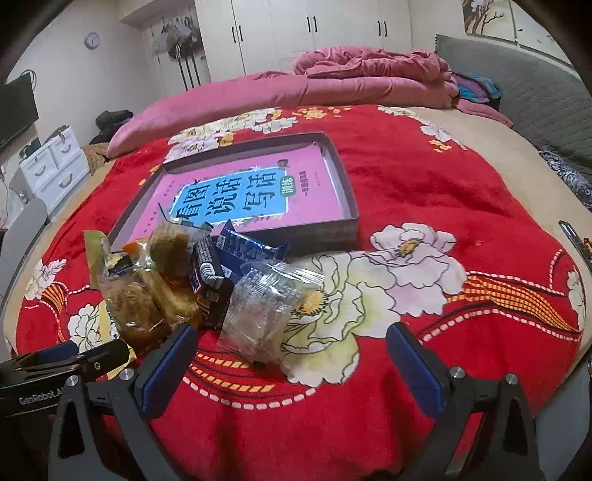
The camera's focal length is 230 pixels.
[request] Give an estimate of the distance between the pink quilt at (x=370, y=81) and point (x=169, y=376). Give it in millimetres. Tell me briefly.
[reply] Estimated: 865 mm.
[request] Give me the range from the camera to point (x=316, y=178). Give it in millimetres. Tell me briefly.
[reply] Estimated at 283 mm.
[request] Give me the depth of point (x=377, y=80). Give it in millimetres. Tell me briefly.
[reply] Around 563 mm.
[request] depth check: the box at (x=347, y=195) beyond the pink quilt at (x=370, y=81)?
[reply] nope
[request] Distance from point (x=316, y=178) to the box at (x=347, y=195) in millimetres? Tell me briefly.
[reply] approx 78 mm
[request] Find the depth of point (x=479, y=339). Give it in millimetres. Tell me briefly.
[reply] 125 mm from the camera.
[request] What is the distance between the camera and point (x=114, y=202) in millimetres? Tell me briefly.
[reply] About 342 mm from the camera.
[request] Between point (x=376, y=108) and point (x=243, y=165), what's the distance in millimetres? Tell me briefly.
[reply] About 392 mm.
